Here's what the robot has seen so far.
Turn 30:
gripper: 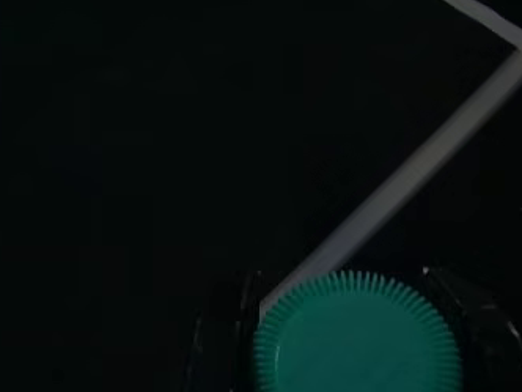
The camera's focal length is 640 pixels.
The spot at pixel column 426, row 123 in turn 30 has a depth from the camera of 91.0 cm.
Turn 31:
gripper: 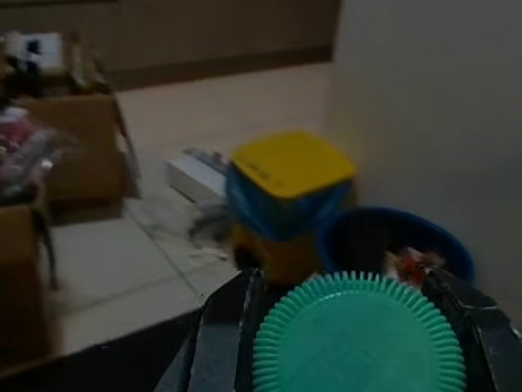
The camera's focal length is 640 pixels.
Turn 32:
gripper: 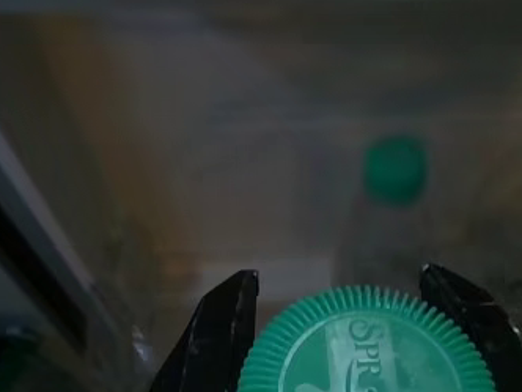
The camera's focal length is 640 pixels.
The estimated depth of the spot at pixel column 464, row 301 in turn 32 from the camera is 8.9 cm.
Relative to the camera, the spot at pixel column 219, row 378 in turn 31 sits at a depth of 7.6 cm.
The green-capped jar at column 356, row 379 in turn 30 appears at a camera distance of 7.9 cm.
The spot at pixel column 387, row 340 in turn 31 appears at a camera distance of 8.2 cm.
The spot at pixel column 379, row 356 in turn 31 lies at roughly 8.0 cm from the camera.
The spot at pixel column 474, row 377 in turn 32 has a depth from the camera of 7.0 cm.
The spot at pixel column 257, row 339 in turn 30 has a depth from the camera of 8.0 cm.
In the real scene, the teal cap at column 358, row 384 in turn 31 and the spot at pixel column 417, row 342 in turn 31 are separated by 1.0 cm, point to point.
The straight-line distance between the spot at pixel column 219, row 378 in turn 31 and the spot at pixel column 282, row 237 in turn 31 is 121.9 cm.
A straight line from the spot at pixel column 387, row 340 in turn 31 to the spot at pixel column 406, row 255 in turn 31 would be 111.6 cm long.
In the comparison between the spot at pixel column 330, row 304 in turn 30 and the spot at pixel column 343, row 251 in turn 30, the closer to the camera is the spot at pixel column 330, row 304 in turn 30.
